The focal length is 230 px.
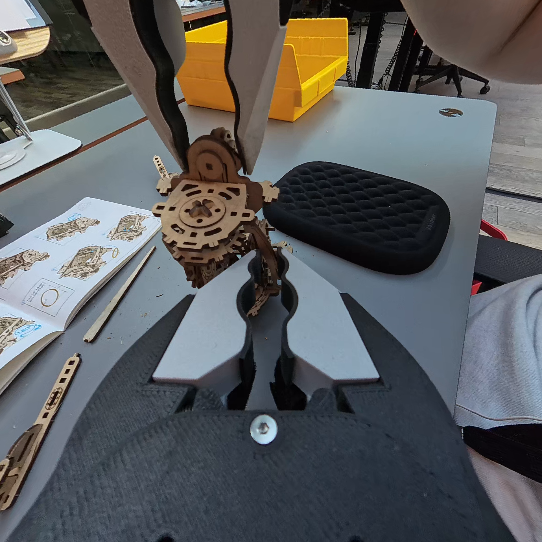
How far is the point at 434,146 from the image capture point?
0.33 meters

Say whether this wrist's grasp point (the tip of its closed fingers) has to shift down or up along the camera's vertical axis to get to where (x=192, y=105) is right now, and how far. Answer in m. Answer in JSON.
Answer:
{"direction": "up", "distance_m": 0.346}

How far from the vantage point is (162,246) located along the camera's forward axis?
24.2cm

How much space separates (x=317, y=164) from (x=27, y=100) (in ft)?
17.17

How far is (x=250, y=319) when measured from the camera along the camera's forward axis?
186 millimetres

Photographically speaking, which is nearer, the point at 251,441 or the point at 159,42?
the point at 251,441

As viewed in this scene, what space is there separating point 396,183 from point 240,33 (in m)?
0.22

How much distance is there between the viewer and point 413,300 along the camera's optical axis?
18.5cm

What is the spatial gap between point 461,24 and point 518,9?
35 mm

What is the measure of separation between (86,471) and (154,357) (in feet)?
0.09

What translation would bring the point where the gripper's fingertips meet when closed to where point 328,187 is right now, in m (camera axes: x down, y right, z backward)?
(-0.081, 0.066, -0.107)

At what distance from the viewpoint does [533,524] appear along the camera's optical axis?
0.383 feet

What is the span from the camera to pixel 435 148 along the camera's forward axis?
32.2 cm

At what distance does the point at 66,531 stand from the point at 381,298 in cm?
19.7

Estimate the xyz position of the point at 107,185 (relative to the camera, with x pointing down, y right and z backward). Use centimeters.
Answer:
(-12.1, -23.3, -32.4)

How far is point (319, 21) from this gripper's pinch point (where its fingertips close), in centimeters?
55.6

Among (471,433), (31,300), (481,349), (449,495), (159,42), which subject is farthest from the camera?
(31,300)

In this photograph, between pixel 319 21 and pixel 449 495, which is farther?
pixel 319 21

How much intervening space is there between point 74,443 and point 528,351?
0.24 m

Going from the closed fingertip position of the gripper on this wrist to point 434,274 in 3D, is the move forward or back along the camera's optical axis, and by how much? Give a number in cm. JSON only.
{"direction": "forward", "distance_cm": 4.6}

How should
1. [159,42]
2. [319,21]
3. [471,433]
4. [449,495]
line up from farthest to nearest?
[319,21] > [471,433] > [159,42] > [449,495]

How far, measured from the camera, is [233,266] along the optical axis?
11.4 cm

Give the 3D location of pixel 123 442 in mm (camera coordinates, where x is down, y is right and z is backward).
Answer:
(36, -31, -48)

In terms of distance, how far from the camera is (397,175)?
0.29 m

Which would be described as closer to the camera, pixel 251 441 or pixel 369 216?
pixel 251 441

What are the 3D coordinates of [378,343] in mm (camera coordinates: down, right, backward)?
(24, 35, -74)

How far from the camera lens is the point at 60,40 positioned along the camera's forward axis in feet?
12.93
